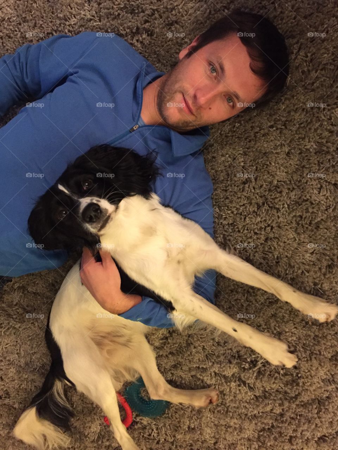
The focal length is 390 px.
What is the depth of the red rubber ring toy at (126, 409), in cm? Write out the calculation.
Opposite edges: (124, 397), (109, 426)
Actual size ≈ 7.0 cm
Size in the image = √((124 - 109)² + (426 - 397)²) = 33 px
Depth = focal length × actual size / size in the image = 390 × 7.0 / 33 = 82.7 cm
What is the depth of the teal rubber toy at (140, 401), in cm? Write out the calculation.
Opposite edges: (127, 385), (161, 416)
Actual size ≈ 9.9 cm
Size in the image = √((161 - 127)² + (416 - 385)²) = 46 px
Depth = focal length × actual size / size in the image = 390 × 9.9 / 46 = 83.9 cm
